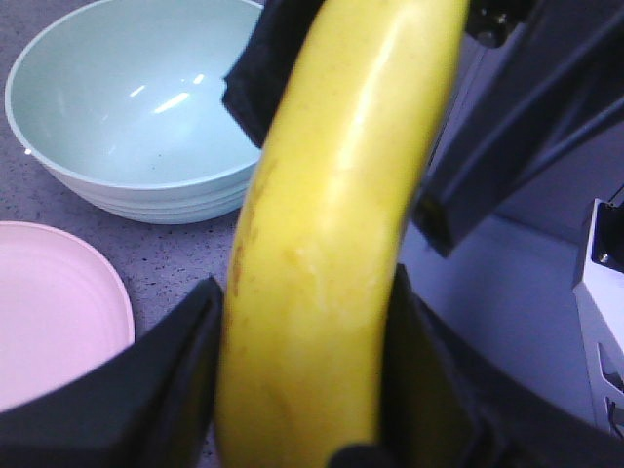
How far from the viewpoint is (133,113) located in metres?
0.399

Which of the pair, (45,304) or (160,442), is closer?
(160,442)

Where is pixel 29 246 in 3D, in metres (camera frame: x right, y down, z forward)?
(-0.194, 0.023, 0.330)

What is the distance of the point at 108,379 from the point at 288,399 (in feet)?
0.122

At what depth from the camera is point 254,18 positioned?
1.203 ft

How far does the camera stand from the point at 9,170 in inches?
15.06

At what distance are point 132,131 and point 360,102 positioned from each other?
33.6cm

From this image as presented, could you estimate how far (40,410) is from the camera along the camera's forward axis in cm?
6.6

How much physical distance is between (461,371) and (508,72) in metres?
0.055

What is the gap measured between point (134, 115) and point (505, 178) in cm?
36.1

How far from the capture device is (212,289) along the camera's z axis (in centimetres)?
11.3

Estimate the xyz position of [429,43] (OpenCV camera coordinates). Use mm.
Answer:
(25, -37, 105)

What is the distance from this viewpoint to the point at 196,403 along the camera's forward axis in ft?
0.309

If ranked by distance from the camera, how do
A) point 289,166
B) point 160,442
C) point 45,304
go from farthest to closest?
point 45,304
point 289,166
point 160,442

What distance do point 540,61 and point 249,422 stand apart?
0.092 m

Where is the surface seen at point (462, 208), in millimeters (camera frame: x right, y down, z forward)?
(30, -1, 97)

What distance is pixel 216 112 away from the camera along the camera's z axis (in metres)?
0.413

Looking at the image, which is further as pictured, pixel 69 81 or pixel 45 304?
pixel 69 81

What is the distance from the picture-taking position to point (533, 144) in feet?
0.324

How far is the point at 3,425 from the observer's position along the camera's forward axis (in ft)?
0.203

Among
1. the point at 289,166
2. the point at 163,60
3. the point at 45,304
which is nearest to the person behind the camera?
the point at 289,166

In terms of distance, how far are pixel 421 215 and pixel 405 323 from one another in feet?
0.077
